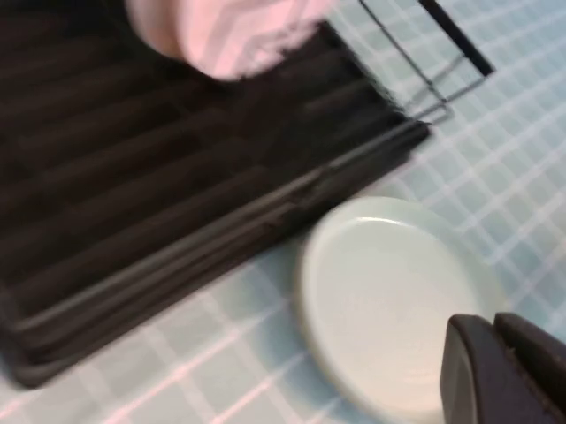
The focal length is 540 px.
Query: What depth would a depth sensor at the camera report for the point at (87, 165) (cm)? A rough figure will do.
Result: 41 cm
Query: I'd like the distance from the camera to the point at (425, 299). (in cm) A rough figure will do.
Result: 46 cm
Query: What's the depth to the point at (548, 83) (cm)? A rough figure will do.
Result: 75 cm
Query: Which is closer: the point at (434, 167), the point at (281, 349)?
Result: The point at (281, 349)
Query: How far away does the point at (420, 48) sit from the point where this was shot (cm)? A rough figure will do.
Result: 68 cm
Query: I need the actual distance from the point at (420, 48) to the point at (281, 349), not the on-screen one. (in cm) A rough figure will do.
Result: 45 cm
